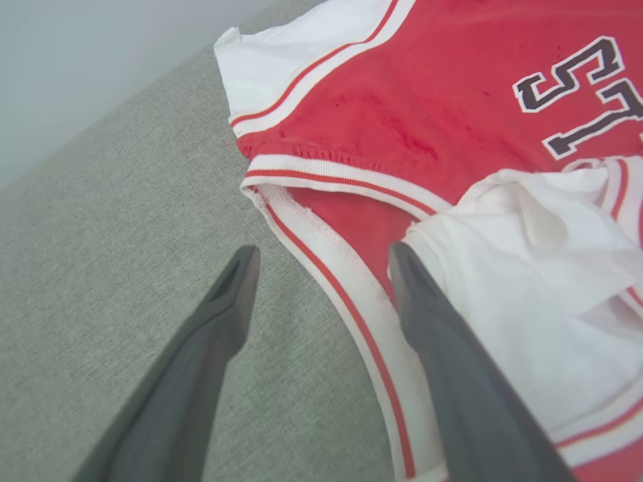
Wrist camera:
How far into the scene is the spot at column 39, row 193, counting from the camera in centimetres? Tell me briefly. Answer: It's 25.8 cm away.
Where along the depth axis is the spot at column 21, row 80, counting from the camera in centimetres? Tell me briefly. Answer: Somewhere near 37.0 cm.
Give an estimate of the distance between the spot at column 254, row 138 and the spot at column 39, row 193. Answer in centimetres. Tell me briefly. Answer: About 19.2 cm.
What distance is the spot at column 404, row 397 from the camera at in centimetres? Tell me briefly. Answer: Somewhere near 13.4 cm.
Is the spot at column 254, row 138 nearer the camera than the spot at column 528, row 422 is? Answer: No.
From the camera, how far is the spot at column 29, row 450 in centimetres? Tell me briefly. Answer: Somewhere near 16.3 cm.
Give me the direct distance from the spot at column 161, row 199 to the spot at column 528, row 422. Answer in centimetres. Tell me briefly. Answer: Somewhere around 21.6 cm.
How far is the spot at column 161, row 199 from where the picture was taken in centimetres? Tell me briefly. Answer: About 21.1 cm.
